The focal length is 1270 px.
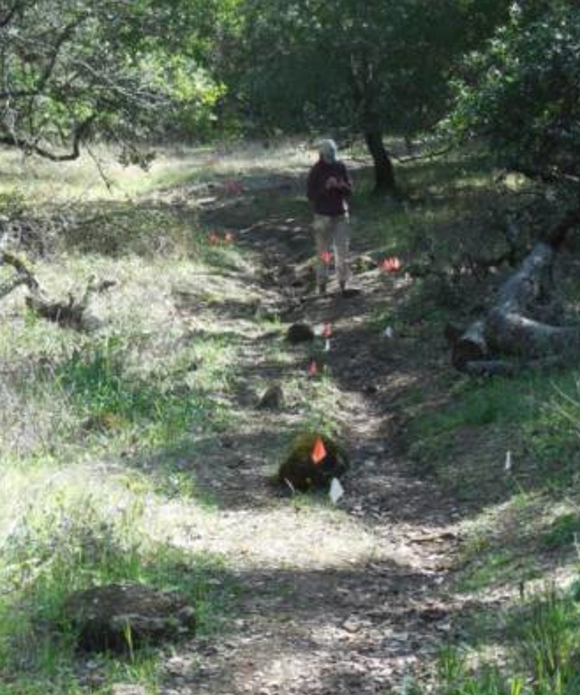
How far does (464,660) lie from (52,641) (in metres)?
1.84

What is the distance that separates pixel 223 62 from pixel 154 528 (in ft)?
79.3

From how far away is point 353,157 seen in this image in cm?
3220

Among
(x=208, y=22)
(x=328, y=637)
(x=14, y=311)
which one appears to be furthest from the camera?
(x=208, y=22)

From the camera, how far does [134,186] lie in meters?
29.9

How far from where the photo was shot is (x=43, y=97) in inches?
664

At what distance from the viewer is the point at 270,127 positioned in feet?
91.1

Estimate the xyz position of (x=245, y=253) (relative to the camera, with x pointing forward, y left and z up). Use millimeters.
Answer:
(21228, 738, 1572)

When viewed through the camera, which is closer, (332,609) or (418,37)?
(332,609)

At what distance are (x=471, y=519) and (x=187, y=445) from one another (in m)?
2.56

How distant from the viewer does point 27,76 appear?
16748 mm

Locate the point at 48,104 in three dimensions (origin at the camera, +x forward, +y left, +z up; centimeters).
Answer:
(1715, 327, 329)

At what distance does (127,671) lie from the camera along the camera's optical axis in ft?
18.2

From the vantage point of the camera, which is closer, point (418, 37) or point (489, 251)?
point (489, 251)

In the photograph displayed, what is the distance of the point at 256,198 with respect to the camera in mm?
27206

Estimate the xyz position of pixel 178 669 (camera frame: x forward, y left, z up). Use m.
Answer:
(5.72, 0.50, -1.46)

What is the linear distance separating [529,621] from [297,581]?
1804 mm

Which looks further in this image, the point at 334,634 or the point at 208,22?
the point at 208,22

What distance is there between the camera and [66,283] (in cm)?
1517

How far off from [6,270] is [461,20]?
10265mm

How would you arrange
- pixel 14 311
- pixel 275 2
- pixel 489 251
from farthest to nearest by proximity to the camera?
pixel 275 2 > pixel 489 251 > pixel 14 311

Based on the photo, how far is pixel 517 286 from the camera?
12.0m

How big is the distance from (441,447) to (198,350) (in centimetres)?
392
